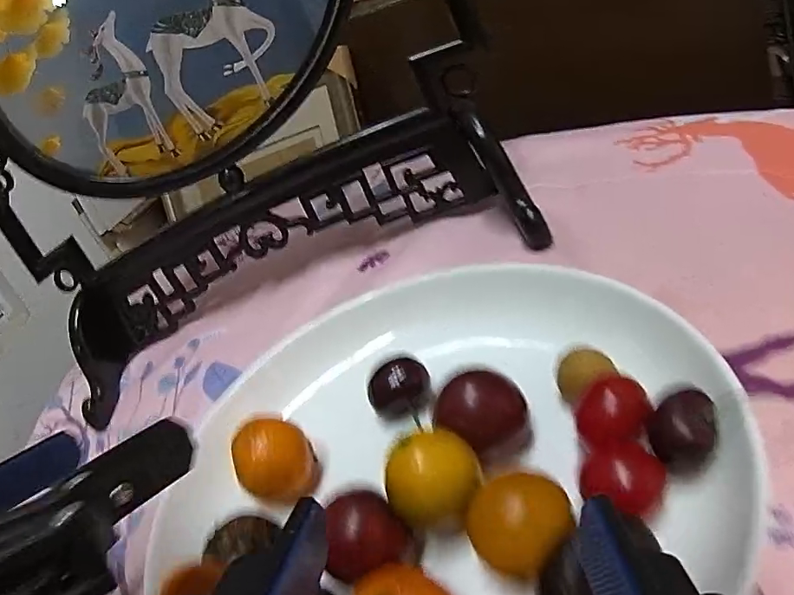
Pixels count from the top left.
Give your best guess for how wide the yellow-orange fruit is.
0.034 m

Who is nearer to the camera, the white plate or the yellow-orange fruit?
The yellow-orange fruit

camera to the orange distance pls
0.221 m

